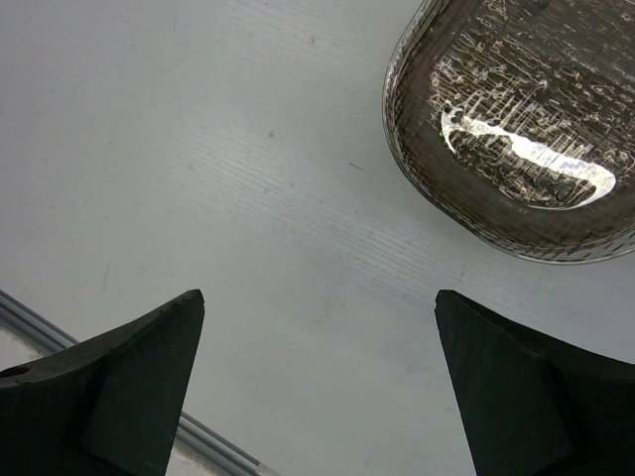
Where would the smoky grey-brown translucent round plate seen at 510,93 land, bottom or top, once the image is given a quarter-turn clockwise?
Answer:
bottom
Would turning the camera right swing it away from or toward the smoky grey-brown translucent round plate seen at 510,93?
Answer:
toward
